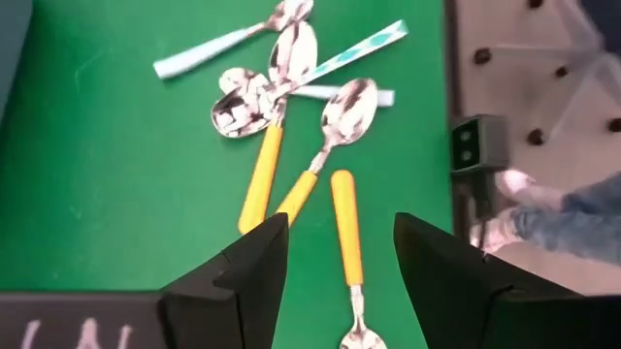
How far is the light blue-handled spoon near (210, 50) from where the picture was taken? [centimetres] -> 28.3 centimetres or so.
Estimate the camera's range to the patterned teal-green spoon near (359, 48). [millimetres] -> 293 millimetres or so.
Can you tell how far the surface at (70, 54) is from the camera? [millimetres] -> 278 millimetres.
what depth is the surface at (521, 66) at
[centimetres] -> It's roughly 126.0 centimetres from the lens.
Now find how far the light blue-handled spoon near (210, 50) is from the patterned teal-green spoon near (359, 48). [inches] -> approx 5.4 inches
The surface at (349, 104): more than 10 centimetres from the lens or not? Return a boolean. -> True
